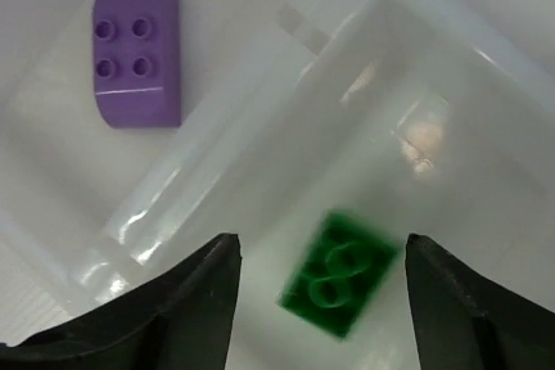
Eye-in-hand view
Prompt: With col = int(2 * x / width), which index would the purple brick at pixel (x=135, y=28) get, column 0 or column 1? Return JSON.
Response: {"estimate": "column 0"}

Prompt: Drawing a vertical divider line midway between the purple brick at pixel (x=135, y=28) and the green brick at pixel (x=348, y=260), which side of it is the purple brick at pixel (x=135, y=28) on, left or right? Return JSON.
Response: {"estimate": "left"}

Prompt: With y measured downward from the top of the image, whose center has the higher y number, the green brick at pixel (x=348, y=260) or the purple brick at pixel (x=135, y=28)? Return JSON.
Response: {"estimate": "the green brick"}

